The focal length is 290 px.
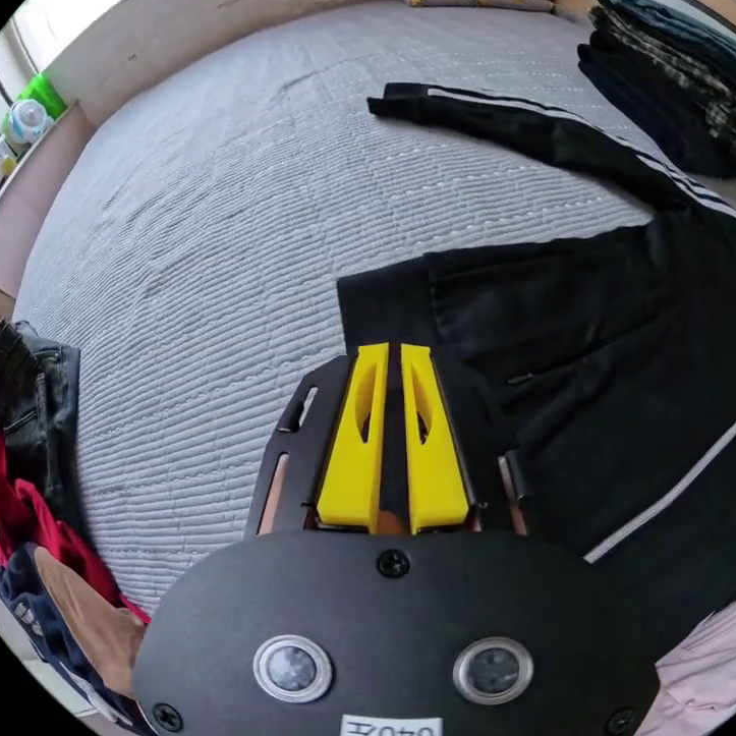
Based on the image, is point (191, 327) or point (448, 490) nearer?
point (448, 490)

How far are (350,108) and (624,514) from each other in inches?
24.46

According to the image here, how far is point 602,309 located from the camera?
0.194 m

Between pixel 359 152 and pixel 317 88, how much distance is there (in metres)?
0.295

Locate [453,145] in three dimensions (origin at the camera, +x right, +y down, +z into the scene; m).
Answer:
(0.105, -0.287, 0.288)

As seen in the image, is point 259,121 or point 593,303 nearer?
point 593,303

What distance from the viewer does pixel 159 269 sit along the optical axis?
315 millimetres

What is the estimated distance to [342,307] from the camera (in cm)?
24.3

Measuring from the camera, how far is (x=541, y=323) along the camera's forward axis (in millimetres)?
202

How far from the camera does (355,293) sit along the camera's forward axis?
0.241 m

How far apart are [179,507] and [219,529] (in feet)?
0.171

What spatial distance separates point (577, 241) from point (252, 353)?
1.083 ft

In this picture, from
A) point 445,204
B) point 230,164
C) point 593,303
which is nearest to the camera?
point 593,303

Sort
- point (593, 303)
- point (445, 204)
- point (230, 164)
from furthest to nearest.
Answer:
point (230, 164) → point (445, 204) → point (593, 303)

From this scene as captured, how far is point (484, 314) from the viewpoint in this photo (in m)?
0.213

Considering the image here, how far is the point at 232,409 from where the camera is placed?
0.245 m

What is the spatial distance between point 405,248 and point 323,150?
0.727 ft

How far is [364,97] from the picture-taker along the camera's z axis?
1.157ft

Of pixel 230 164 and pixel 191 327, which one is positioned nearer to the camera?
pixel 191 327

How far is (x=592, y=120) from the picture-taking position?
268 millimetres

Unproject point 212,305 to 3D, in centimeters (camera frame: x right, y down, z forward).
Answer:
(-16.8, -6.2, 27.9)

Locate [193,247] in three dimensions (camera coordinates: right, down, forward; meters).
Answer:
(-0.224, -0.144, 0.308)

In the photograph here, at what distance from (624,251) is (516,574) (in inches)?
12.63
